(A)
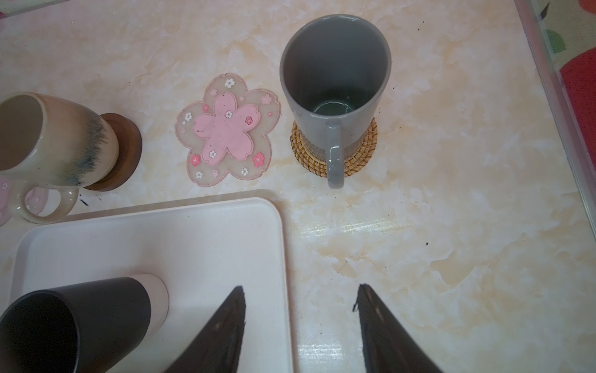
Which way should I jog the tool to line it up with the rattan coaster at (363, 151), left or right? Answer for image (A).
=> Right
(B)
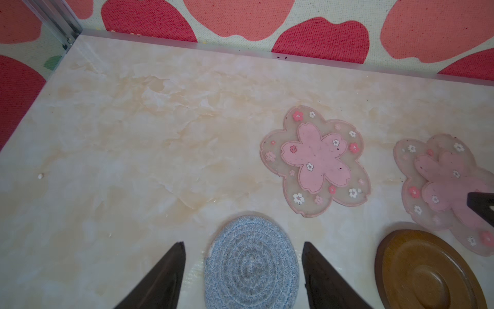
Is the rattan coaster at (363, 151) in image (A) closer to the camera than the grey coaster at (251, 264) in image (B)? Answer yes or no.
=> No
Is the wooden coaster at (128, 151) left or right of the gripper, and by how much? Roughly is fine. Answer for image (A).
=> Left by 24 centimetres
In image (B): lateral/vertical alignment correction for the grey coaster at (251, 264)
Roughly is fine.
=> Right by 1 centimetre and down by 11 centimetres
